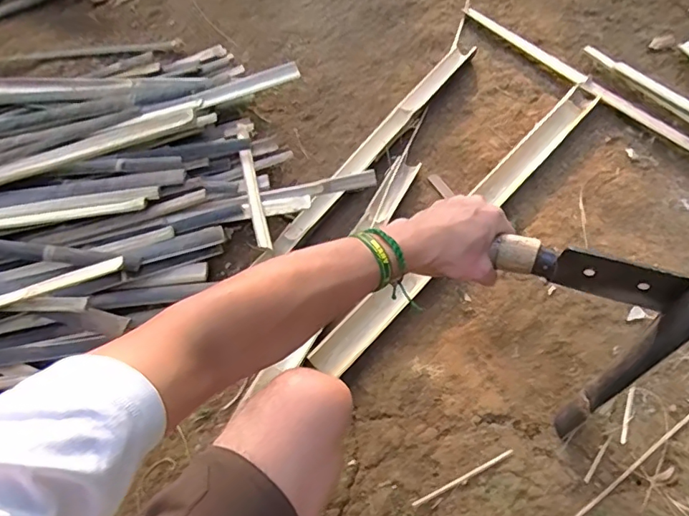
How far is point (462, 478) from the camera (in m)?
0.808
